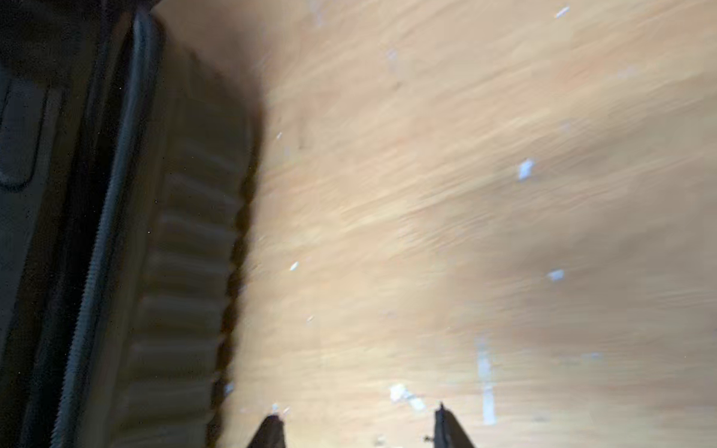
depth from camera for point x=623, y=291
1. 0.039 m
2. 0.154 m
3. 0.077 m
4. 0.306 m
Answer: 2. 0.154 m
depth from camera for the zipper at pixel x=79, y=335
1. 0.108 m
2. 0.257 m
3. 0.167 m
4. 0.397 m
Answer: 3. 0.167 m
depth from camera for point x=156, y=100
1. 0.041 m
2. 0.115 m
3. 0.068 m
4. 0.194 m
Answer: 4. 0.194 m
depth from camera for point x=387, y=409
1. 0.916 m
2. 0.417 m
3. 0.087 m
4. 0.190 m
Answer: 4. 0.190 m
depth from camera for point x=613, y=117
1. 0.099 m
2. 0.286 m
3. 0.485 m
4. 0.168 m
Answer: 4. 0.168 m
